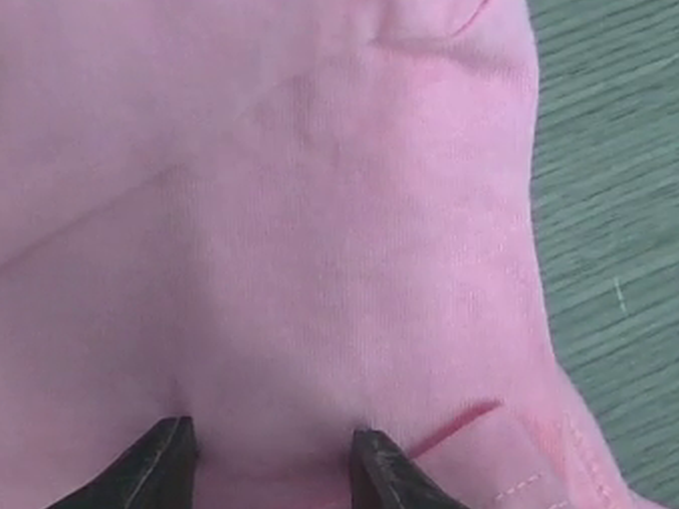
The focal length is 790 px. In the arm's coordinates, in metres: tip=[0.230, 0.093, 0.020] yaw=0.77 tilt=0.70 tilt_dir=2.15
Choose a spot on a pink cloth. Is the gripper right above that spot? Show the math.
Pink cloth: at (29, 165)
Where the gripper would land: (269, 450)
Error right in the picture ≈ -0.040 m
Error up in the picture ≈ 0.052 m
Picture right, in the arm's axes = (cos(yaw), sin(yaw)) = (cos(0.77), sin(0.77)) = (0.718, 0.696)
Picture up, in the arm's axes = (-sin(yaw), cos(yaw)) = (-0.696, 0.718)
Move = error right * picture right + error up * picture up = -0.040 * (0.718, 0.696) + 0.052 * (-0.696, 0.718) = (-0.065, 0.009) m
Target = tip + move = (0.230, 0.093) + (-0.065, 0.009) = (0.165, 0.102) m
Distance to move = sqrt((-0.065)^2 + 0.009^2) = 0.066 m
Lined up (within 0.02 m)? 0.066 >= 0.02, so no
